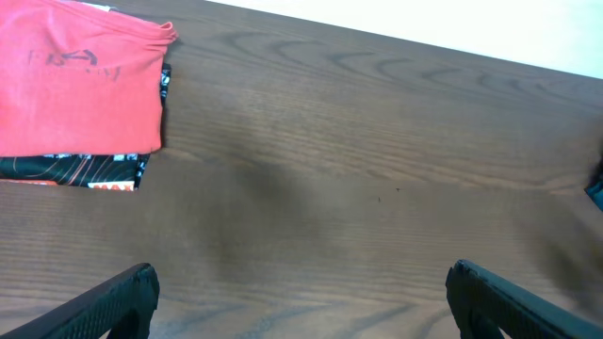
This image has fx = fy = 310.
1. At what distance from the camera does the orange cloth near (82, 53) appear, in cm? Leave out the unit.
38.3
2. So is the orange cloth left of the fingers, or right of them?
left
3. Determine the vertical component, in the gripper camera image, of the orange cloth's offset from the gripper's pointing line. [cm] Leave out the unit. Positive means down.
-3.6
